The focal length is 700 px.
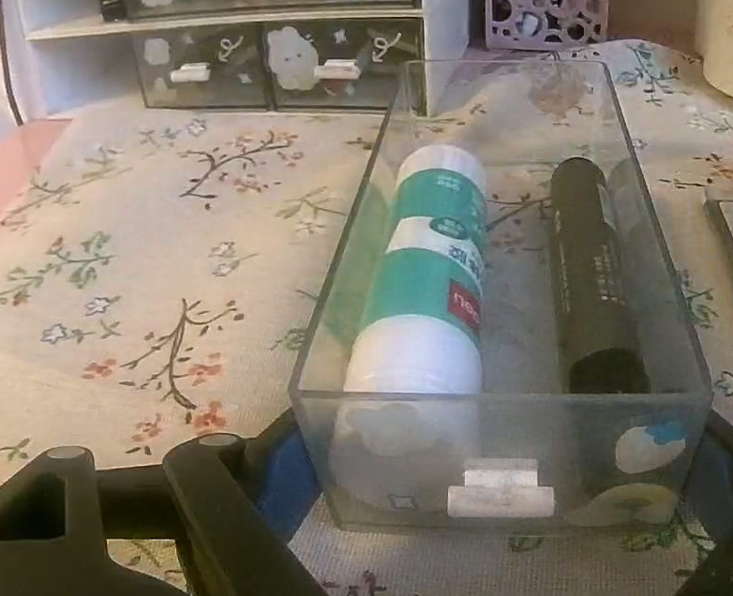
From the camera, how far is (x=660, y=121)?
274mm

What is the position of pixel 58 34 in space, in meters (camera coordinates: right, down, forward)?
(-0.163, -0.128, 0.316)

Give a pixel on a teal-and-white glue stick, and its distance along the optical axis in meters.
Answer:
(426,291), 0.151 meters

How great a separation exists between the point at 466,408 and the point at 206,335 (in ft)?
0.34

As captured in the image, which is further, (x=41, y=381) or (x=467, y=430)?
(x=41, y=381)

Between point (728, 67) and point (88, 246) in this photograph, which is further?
point (728, 67)

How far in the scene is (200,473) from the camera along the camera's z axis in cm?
9.0

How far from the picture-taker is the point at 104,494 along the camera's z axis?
0.09 meters

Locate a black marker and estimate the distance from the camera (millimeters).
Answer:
[595, 272], 163 millimeters

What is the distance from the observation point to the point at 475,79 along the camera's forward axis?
264 millimetres

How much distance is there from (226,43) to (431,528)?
0.779 ft

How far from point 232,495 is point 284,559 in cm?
1.5

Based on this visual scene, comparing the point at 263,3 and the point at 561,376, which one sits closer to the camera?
the point at 561,376

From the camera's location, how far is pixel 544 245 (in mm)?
210

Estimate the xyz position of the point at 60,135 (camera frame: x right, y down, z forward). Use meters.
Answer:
(-0.156, -0.077, 0.321)

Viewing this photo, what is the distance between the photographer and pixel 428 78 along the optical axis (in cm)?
27.0

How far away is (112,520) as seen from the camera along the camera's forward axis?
8.9 cm

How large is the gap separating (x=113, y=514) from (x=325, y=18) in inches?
9.32

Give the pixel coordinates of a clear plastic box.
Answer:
(507, 440)

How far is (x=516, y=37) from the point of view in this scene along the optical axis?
13.85 inches
